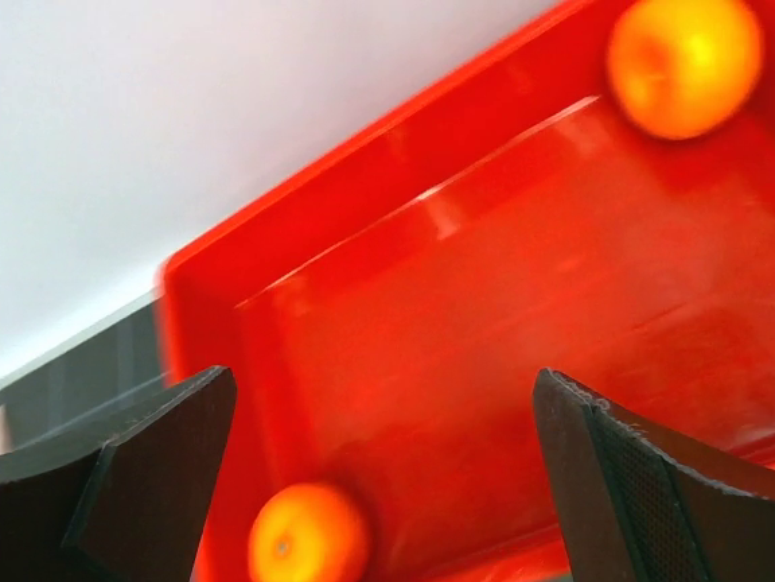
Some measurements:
On which side of the gripper's jaws does the orange fruit at (682,57) appear in the photo, left or right?
=> Right
Horizontally in the frame, is the hand to the right or left of the red tray at (501,232)?
=> Left
vertically in the picture, does the orange fruit at (682,57) go down or up to reach the red tray at (501,232)?
=> Down
